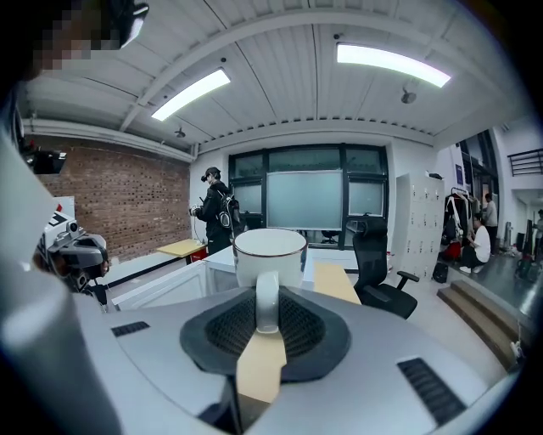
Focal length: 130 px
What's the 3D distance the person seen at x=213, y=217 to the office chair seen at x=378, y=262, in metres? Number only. 1.87
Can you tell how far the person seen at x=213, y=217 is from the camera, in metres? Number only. 1.43
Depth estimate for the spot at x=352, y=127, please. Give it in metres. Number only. 2.00
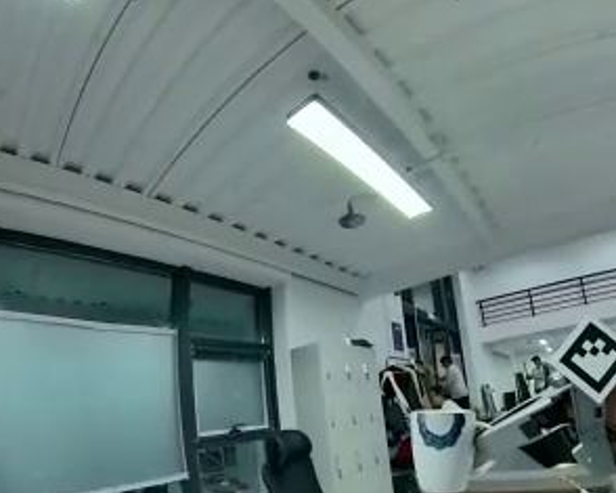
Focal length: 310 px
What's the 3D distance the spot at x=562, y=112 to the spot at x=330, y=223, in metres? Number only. 2.62
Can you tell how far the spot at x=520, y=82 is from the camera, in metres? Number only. 1.98
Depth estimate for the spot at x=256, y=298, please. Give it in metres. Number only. 3.85
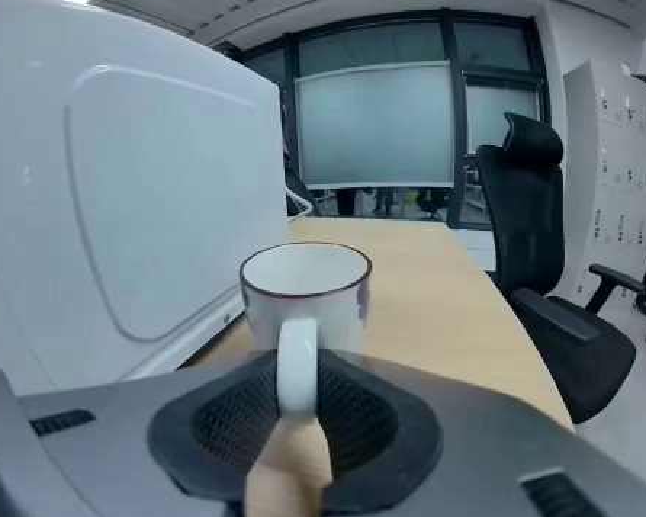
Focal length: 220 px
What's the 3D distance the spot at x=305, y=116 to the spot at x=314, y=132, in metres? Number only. 0.22
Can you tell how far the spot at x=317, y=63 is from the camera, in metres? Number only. 1.97
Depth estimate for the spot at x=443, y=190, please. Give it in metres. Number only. 2.15
